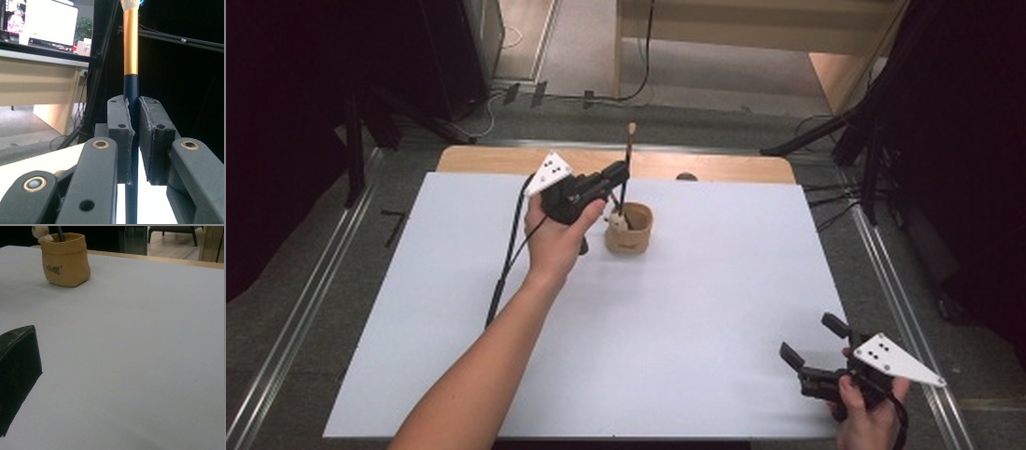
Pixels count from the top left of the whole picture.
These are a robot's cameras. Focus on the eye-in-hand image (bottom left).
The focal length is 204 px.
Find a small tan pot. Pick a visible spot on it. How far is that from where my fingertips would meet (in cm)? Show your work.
Where the fingertips would meet: at (139, 349), depth ≈ 11.2 cm
Small tan pot: at (65, 259), depth ≈ 33.6 cm
Ahead = object depth − fingertip depth = 33.6 − 11.2 = 22.4 cm
Right of the fingertips ≈ -10.4 cm
Down from the fingertips ≈ -13.7 cm
Distance = √(ahead² + right² + down²) = √(22.4² + (-10.4)² + (-13.7)²) = 28.2 cm
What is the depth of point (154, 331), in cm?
24.7
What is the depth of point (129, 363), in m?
0.21
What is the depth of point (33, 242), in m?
1.14
